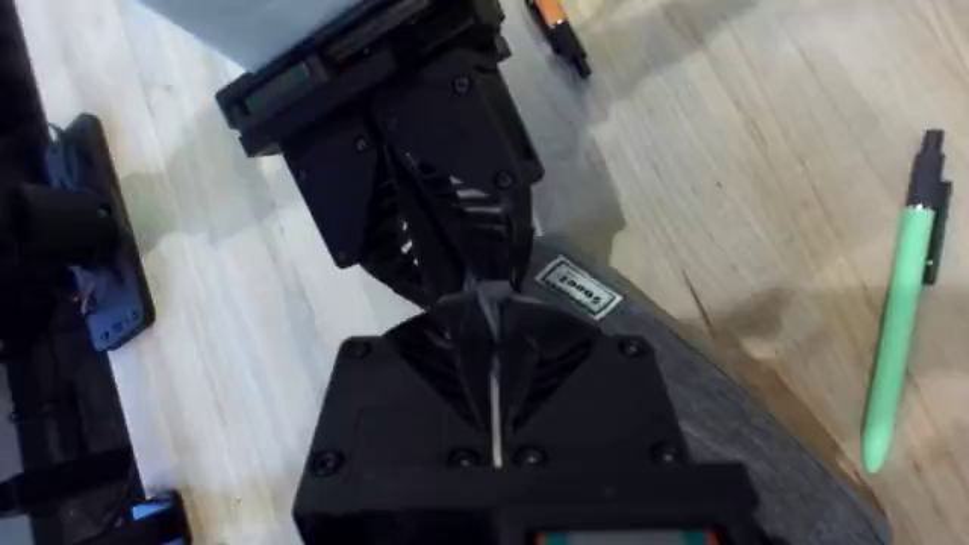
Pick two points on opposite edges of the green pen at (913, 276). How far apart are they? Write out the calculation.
True size ≈ 14.5 cm
Endpoints: (876, 471), (941, 132)
Size in pixels = √((941 - 876)² + (471 - 132)²) = 345 px
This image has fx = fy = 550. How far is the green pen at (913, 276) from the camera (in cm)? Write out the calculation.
Distance from the camera = focal length × true size / size in pixels = 550 × 14.5 / 345 = 23.1 cm
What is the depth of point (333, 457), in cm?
11.4
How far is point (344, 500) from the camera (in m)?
0.100
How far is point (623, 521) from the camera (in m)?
0.094
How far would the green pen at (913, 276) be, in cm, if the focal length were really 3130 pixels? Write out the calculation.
Distance from the camera = focal length × true size / size in pixels = 3130 × 14.5 / 345 = 131.6 cm
